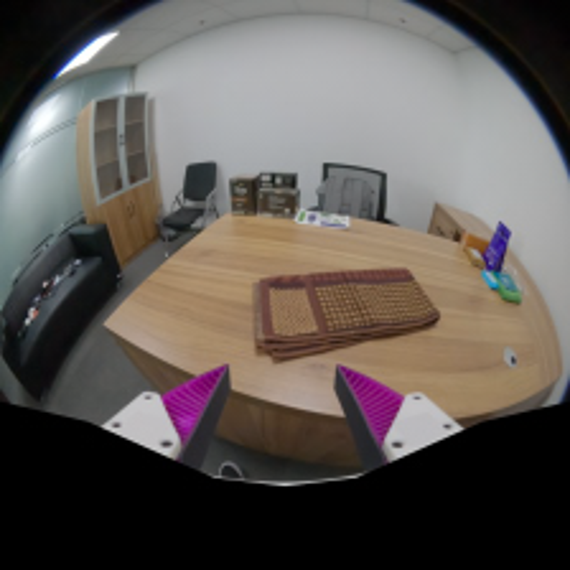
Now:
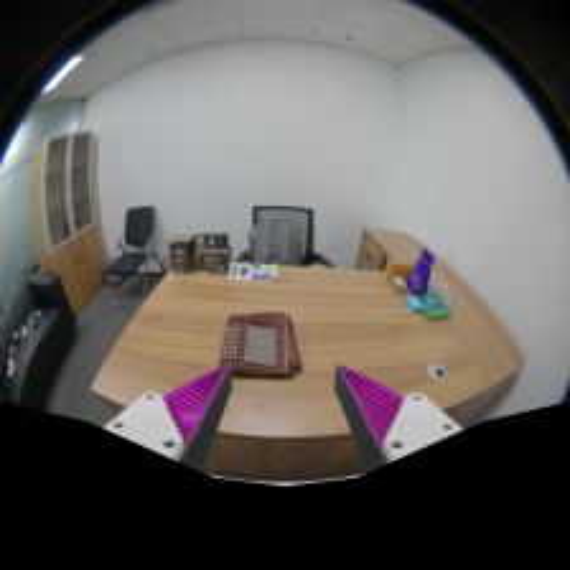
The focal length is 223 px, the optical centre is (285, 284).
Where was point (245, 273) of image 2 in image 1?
[313, 220]
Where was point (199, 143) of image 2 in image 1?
[265, 102]
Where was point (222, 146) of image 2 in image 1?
[289, 105]
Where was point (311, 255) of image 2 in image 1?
[383, 219]
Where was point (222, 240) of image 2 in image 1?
[291, 180]
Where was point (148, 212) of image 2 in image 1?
[209, 168]
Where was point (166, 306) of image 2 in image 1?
[218, 243]
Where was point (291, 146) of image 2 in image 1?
[361, 110]
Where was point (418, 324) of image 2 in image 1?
[495, 302]
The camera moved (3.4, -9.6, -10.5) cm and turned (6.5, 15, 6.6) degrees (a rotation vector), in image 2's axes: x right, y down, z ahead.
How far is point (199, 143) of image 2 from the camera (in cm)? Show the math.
Same point in image 1: (265, 102)
Lens distortion: too large to triangulate
Depth by eye ≈ 153.9 cm
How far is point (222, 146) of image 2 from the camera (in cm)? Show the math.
Same point in image 1: (289, 105)
Lens distortion: too large to triangulate
Depth by eye ≈ 157.7 cm
